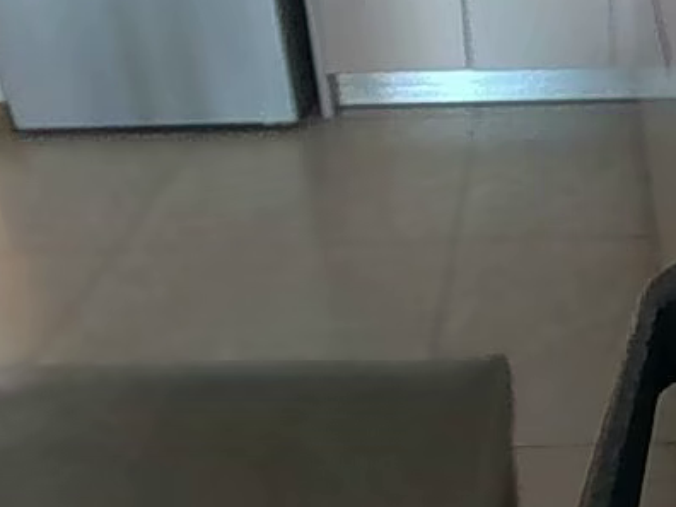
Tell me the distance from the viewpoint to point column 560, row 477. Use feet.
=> Estimated at 4.5ft.
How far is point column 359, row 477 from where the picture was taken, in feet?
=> Roughly 1.8ft from the viewpoint.
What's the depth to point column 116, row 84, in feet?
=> Somewhere near 8.3ft.
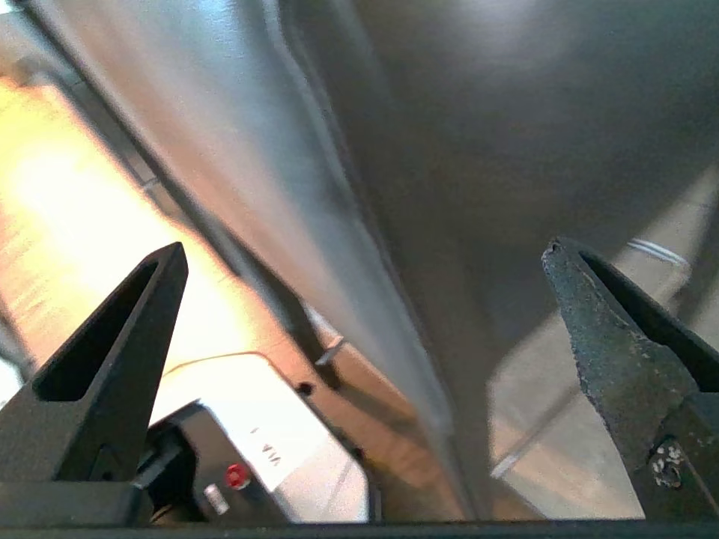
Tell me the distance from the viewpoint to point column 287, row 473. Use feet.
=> Estimated at 2.1ft.
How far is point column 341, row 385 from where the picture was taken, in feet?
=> Roughly 2.9ft from the viewpoint.
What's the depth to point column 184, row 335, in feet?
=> Somewhere near 3.5ft.
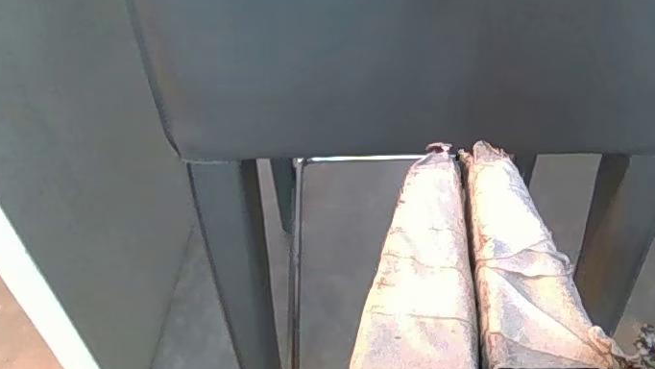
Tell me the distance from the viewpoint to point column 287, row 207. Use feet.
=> Estimated at 3.4ft.
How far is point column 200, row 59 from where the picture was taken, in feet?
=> Roughly 1.3ft from the viewpoint.
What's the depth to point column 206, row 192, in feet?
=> Somewhere near 1.5ft.
